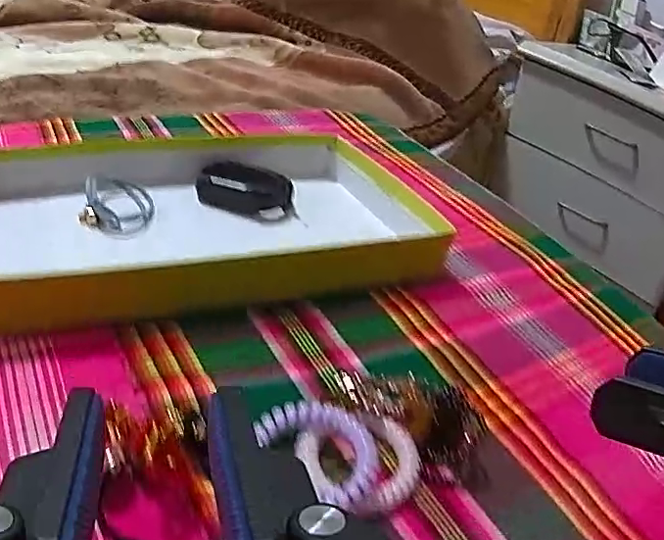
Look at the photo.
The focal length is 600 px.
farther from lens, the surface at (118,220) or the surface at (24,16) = The surface at (24,16)
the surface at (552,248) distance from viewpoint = 462 mm
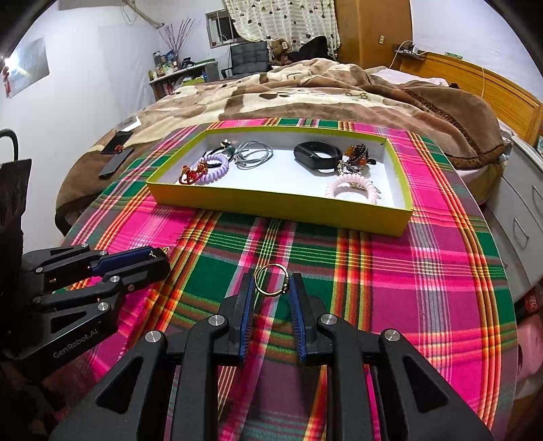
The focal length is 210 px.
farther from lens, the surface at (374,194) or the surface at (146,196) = The surface at (146,196)
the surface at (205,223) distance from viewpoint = 203 mm
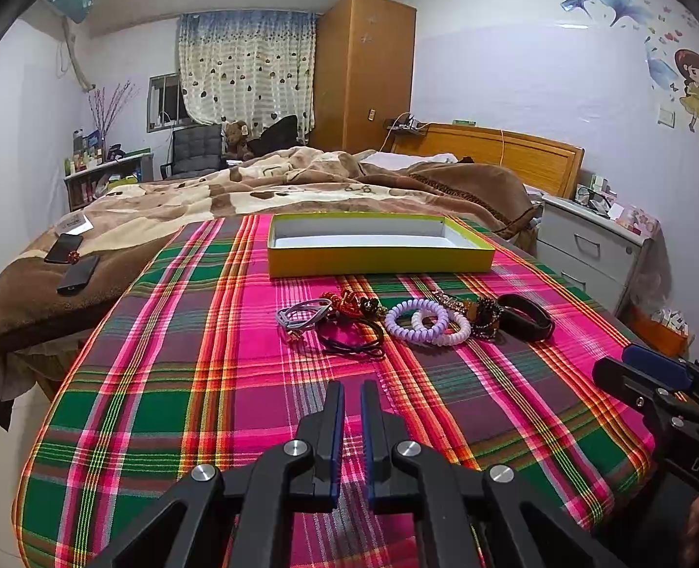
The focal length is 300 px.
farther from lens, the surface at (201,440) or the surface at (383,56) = The surface at (383,56)
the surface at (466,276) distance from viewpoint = 353 mm
